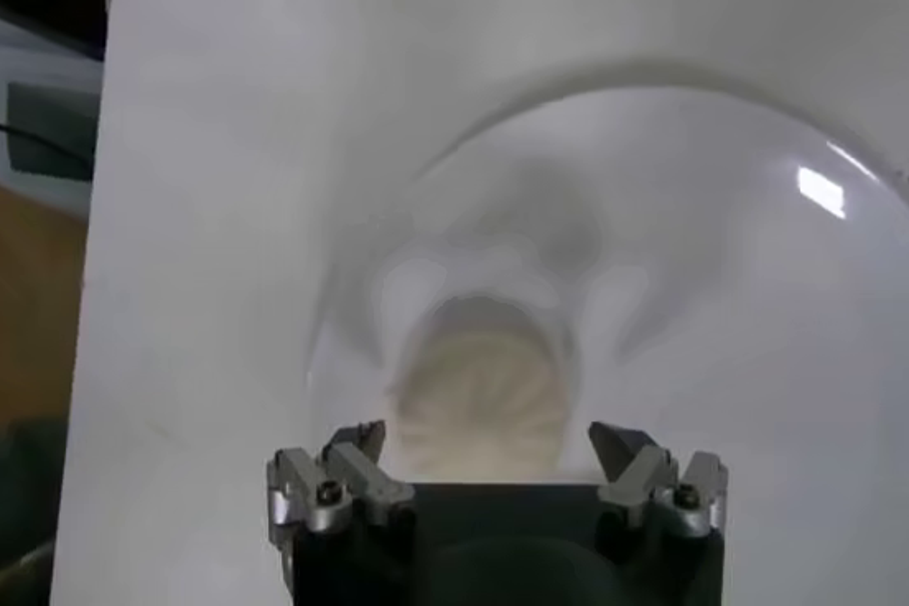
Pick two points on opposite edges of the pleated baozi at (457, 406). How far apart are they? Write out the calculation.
Actual span: about 8.1 cm
Opposite edges: (397, 406), (567, 406)
Span in pixels = 567 - 397 = 170 px
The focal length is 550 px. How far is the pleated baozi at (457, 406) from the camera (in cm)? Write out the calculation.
Distance from the camera = focal length * actual span / span in pixels = 550 * 8.1 / 170 = 26.2 cm
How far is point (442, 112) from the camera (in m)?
0.266
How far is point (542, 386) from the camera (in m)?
0.260
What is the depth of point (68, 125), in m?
0.784
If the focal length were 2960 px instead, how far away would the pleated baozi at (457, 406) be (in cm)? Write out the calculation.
Distance from the camera = focal length * actual span / span in pixels = 2960 * 8.1 / 170 = 141.0 cm
